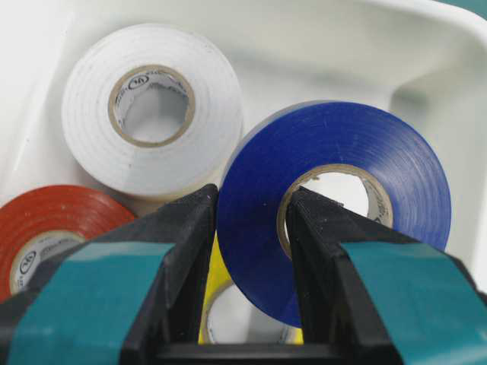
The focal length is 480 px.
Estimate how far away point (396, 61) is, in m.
0.214
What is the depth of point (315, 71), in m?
0.228
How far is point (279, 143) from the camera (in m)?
0.133
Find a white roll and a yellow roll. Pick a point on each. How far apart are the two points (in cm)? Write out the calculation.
White roll: pixel (91, 129), depth ≈ 20.1 cm
Yellow roll: pixel (218, 286), depth ≈ 18.9 cm
Difference across the image ≈ 8.2 cm
Depth difference = 20.1 - 18.9 = 1.2 cm
Total distance = sqrt(difference across the image^2 + depth difference^2) = sqrt(8.2^2 + 1.2^2) = 8.3 cm
